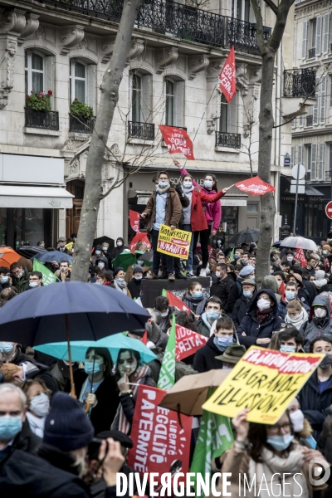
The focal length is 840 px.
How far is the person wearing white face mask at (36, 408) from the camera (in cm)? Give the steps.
Edges: (33, 379), (42, 438)
Actual size: about 37.3 cm
Size in pixels = sqrt((42 - 33)^2 + (438 - 379)^2) = 60 px
Distance from the camera = focal length * actual size / size in pixels = 840 * 37.3 / 60 = 522.2 cm
